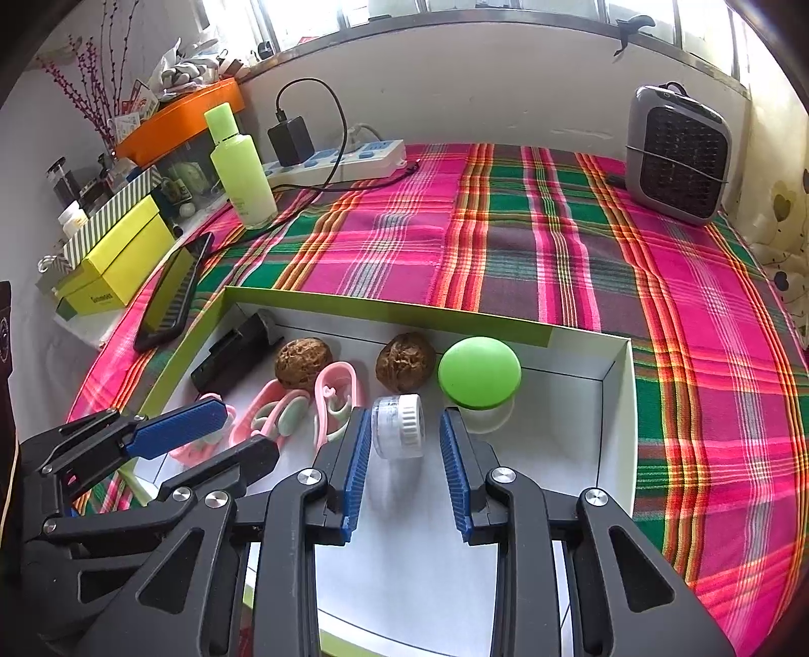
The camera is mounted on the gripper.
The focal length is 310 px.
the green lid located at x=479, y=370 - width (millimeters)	33
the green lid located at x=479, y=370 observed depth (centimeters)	12.0
